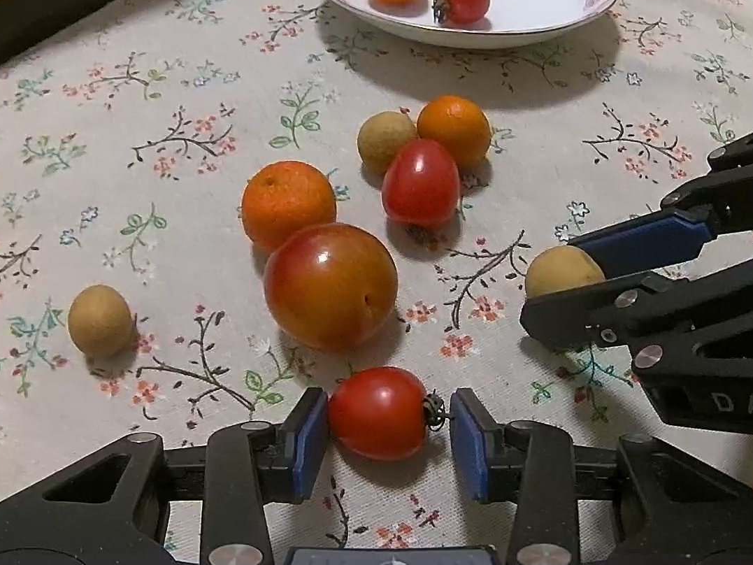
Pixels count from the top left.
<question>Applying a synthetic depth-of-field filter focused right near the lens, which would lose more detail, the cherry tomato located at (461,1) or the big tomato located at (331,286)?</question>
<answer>The cherry tomato</answer>
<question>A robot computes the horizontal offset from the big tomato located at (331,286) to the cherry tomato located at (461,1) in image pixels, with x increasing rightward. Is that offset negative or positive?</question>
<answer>Positive</answer>
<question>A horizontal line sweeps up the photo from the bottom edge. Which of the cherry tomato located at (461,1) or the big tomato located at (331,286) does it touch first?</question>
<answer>The big tomato</answer>
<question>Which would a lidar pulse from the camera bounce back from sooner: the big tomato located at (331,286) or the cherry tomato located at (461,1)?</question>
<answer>The big tomato</answer>
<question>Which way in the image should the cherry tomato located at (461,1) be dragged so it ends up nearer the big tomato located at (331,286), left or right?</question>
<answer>Left</answer>
